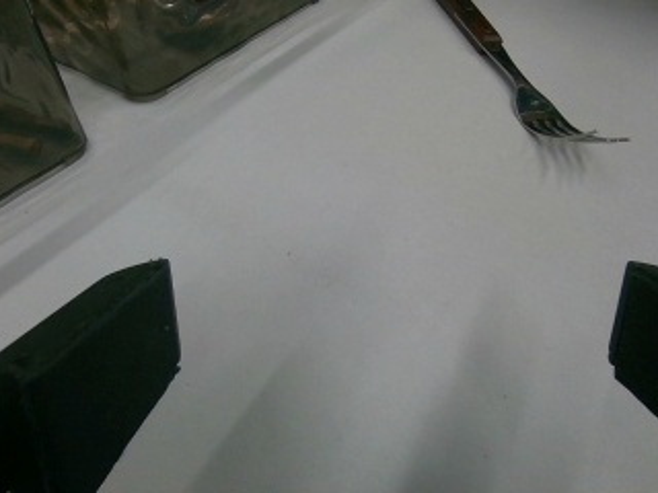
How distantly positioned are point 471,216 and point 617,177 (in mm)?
79

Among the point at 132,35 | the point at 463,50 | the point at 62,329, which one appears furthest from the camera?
the point at 463,50

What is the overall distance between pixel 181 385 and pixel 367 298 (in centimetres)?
6.1

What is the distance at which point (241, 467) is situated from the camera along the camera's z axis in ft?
0.38

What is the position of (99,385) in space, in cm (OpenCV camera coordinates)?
(-3.2, 1.9, 6.4)

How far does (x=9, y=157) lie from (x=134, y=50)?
6.5 cm

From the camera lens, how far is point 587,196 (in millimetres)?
185

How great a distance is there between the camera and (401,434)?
0.12 metres

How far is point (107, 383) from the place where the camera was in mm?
66

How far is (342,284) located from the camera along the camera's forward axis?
0.493 feet

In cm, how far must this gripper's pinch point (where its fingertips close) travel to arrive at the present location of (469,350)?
4.6

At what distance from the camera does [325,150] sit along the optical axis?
0.19 metres

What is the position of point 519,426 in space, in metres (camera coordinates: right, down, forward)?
(0.055, 0.052, 0.124)

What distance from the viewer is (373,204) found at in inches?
6.84

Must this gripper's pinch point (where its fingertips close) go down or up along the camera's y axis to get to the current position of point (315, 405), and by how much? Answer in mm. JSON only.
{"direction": "down", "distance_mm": 37}

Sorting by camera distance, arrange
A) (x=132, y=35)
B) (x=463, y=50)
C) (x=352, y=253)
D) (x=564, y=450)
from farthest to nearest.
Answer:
(x=463, y=50) → (x=132, y=35) → (x=352, y=253) → (x=564, y=450)

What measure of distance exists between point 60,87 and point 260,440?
0.14m

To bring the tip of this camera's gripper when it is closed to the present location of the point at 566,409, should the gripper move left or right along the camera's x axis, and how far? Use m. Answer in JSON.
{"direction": "right", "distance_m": 0.055}

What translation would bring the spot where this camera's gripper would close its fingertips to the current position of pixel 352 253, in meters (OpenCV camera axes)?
(-0.007, -0.005, 0.046)

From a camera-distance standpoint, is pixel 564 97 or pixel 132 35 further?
pixel 564 97

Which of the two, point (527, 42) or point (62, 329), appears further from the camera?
point (527, 42)

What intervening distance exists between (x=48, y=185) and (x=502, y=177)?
180mm

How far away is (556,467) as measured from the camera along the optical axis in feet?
0.39

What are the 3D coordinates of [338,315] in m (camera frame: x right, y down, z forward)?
(0.003, 0.022, 0.143)

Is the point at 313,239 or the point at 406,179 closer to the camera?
the point at 313,239

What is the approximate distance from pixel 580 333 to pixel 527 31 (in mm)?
216

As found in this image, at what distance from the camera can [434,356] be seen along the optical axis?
13.6 cm
